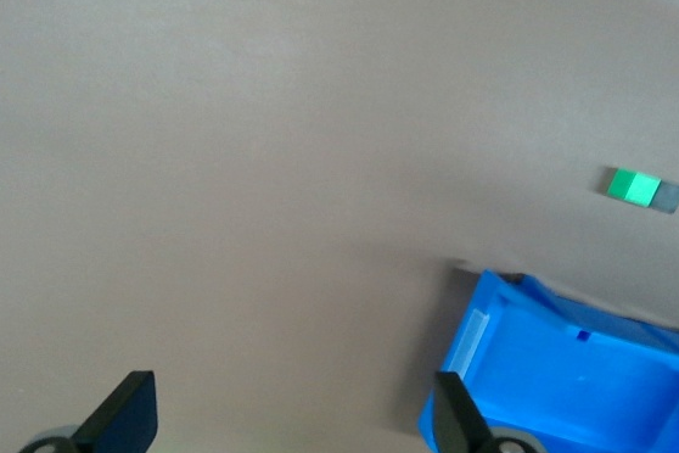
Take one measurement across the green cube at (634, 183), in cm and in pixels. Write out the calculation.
Real span ≈ 3.5 cm
Opposite edges: (629, 200), (638, 173)
Span in the image = √((638 − 629)² + (200 − 173)²) = 28 px
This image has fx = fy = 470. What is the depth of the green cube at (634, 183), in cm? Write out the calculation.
Depth = focal length × real span ÷ span in the image = 470 × 3.5 ÷ 28 = 58.8 cm
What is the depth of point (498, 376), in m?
0.663
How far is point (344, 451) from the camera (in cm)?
70.5
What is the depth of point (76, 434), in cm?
11.6
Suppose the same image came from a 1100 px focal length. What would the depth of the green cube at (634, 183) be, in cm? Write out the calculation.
Depth = focal length × real span ÷ span in the image = 1100 × 3.5 ÷ 28 = 137.5 cm
